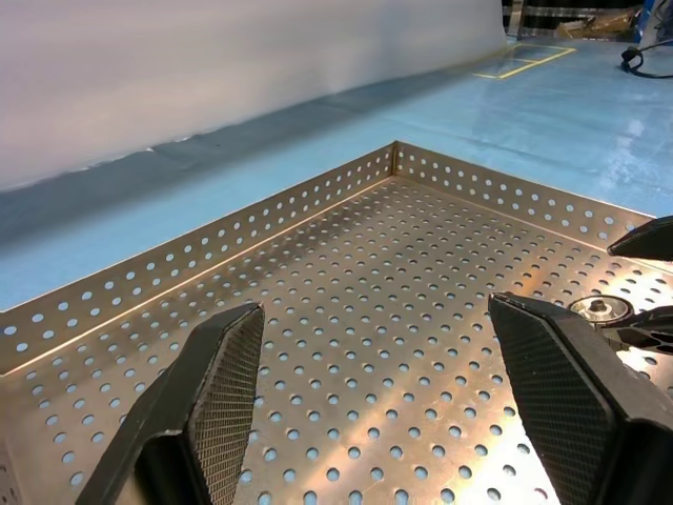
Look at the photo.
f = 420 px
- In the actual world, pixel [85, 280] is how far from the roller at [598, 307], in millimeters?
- It's about 321 millimeters.
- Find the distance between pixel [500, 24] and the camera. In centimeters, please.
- I'd estimate 103.3 centimeters.
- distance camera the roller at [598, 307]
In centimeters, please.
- It's roughly 24.9 centimeters from the lens.
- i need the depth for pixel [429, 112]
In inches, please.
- That's 25.3 inches.
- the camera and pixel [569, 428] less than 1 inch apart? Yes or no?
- no
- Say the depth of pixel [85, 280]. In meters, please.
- Somewhere near 0.263 meters.
